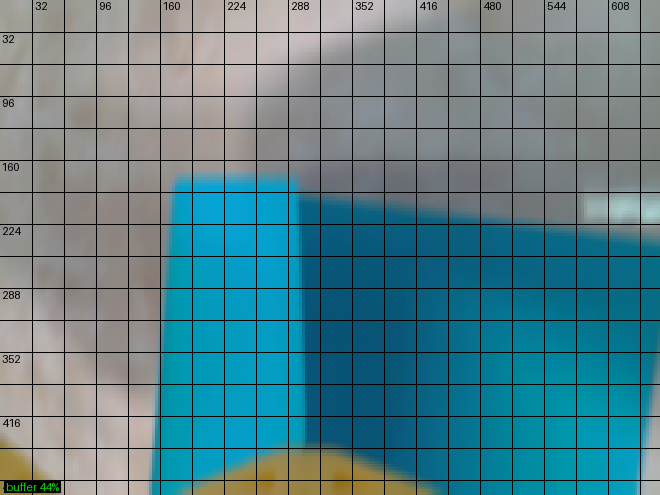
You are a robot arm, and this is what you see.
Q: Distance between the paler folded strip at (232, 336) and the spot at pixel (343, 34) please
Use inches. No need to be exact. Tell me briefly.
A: Straight line: 3in.
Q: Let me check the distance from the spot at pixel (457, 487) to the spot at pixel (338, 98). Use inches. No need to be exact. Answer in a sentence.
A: That's roughly 3in.
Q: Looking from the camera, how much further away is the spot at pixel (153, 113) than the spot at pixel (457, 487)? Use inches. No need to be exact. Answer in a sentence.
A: It's 3in deeper.
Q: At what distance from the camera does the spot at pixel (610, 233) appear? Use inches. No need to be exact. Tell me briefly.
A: 4in or so.
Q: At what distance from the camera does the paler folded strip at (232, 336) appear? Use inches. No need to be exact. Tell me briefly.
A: 5in, roughly.
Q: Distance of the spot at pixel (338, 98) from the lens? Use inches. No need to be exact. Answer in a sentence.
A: The camera is 6in from the spot at pixel (338, 98).
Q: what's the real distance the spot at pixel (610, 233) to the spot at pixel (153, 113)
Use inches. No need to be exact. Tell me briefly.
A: Around 6in.
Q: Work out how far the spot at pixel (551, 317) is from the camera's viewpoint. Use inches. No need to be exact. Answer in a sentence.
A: It's 4in away.
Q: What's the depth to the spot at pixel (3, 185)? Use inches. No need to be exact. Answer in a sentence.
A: Its depth is about 12in.
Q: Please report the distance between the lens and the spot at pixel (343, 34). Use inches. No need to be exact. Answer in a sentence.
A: It's about 6in away.
